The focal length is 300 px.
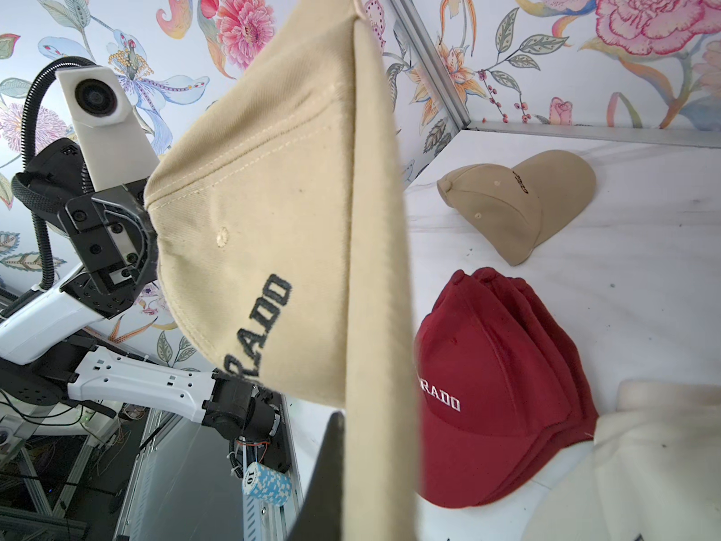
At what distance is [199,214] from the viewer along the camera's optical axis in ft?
0.460

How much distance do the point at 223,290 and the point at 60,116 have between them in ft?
2.310

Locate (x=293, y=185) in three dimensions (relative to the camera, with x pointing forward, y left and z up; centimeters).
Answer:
(10.6, 2.4, 2.8)

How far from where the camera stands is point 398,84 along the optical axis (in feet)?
2.406

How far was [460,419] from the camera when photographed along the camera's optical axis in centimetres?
32.4

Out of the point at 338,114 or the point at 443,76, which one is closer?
the point at 338,114

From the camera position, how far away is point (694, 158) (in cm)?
38.9

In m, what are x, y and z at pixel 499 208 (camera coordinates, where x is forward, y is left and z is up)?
(0.435, -0.196, 0.083)

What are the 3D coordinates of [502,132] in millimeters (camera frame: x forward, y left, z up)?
(662, -307, 281)

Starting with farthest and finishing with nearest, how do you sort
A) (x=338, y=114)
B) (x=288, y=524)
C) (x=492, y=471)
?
(x=288, y=524) > (x=492, y=471) > (x=338, y=114)

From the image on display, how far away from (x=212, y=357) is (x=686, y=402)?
344mm

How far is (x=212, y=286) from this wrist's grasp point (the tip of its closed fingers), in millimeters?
89

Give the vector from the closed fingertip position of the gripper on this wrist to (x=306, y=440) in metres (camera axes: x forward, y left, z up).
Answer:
(0.435, 0.093, -0.226)

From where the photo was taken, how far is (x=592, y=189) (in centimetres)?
44.1

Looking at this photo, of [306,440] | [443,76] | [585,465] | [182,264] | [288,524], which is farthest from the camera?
[443,76]

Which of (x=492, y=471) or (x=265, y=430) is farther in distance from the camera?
(x=265, y=430)

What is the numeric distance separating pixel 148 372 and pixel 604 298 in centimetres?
63.8

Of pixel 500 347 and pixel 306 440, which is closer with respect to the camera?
pixel 500 347

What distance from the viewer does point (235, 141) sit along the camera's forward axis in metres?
0.119

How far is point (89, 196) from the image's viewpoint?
7.64 inches

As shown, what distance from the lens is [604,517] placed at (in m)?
0.246

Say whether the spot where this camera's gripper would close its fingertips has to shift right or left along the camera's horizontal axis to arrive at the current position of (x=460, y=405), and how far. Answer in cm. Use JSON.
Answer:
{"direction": "right", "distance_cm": 10.4}

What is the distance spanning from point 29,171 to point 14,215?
1.801ft

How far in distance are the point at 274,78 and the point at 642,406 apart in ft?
1.187

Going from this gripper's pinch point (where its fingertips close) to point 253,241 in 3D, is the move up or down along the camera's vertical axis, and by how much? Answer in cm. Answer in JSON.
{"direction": "up", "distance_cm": 5.9}

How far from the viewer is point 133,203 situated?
0.563ft

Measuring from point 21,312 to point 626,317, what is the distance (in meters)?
0.664
